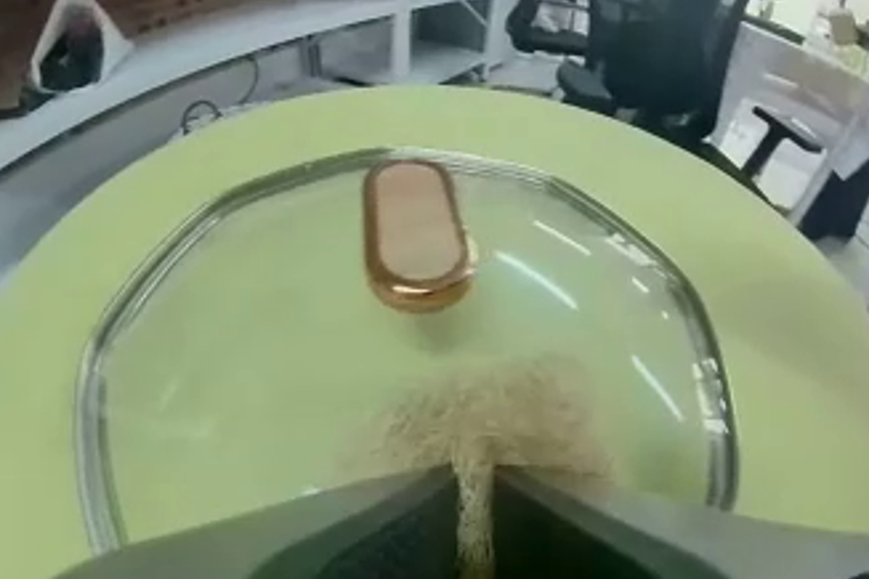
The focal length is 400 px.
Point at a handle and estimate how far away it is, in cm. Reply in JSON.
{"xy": [415, 232], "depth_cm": 13.1}
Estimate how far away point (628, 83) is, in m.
1.033
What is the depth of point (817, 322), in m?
0.221
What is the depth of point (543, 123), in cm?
37.3
